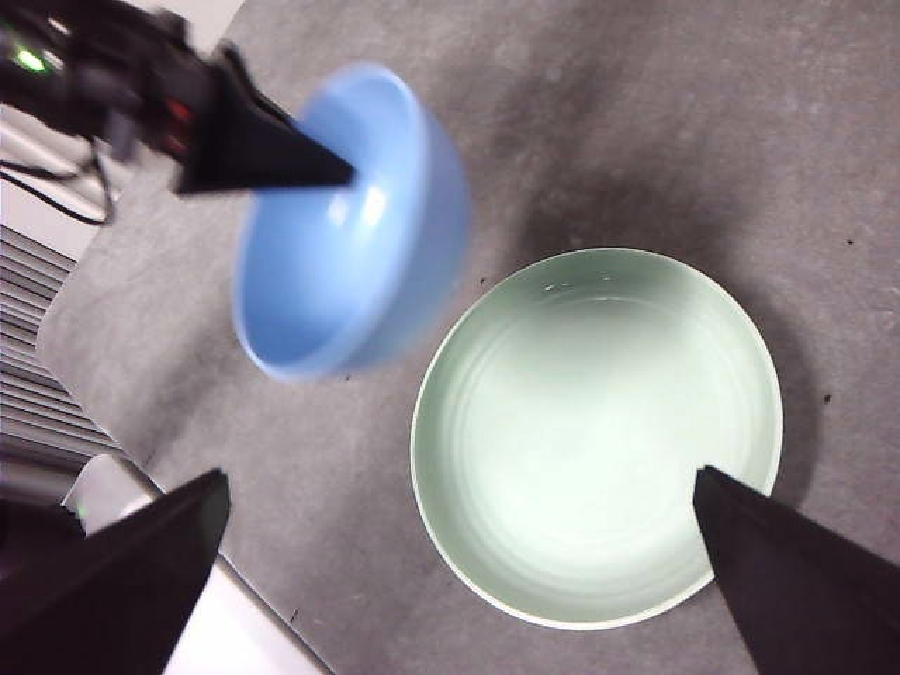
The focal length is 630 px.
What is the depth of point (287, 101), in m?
0.66
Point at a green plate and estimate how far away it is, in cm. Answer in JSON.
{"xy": [608, 373], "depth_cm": 35.3}
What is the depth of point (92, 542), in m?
0.09
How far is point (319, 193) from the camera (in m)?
0.36
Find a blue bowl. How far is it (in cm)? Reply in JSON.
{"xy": [348, 267], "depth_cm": 36.2}
